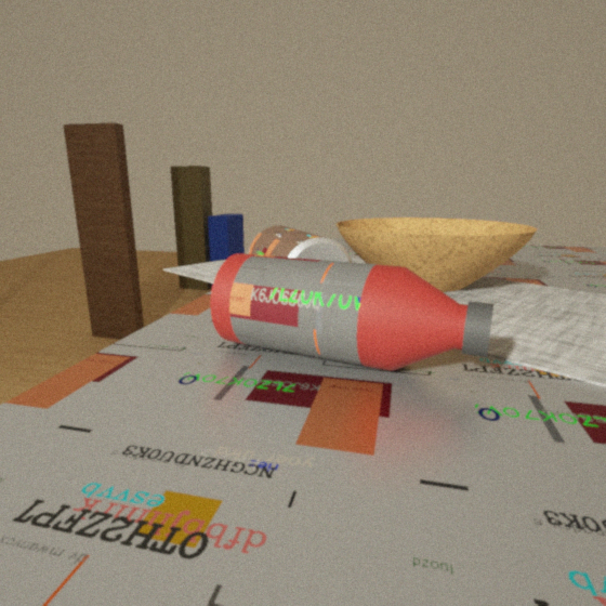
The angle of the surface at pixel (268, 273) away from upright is 52°.
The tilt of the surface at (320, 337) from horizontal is 75°.
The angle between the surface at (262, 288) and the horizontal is 58°.
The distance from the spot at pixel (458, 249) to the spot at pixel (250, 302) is 0.210 m.
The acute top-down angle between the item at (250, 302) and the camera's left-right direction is 25°.
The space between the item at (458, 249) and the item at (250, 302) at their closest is 0.109 m.
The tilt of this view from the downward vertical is 74°.
